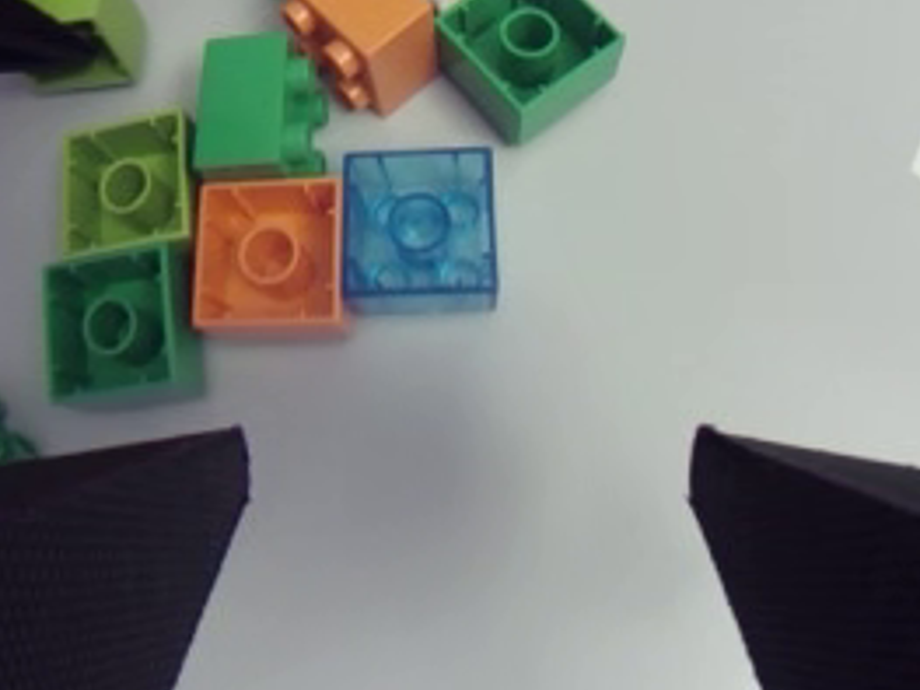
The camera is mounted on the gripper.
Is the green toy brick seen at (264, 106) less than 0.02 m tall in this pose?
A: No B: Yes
A
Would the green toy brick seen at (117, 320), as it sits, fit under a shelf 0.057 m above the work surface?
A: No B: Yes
B
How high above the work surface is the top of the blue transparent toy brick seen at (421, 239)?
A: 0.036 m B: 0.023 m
B
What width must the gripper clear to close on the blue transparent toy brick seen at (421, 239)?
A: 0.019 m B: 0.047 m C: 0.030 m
C
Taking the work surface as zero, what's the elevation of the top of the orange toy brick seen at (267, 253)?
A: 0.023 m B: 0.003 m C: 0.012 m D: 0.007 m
A
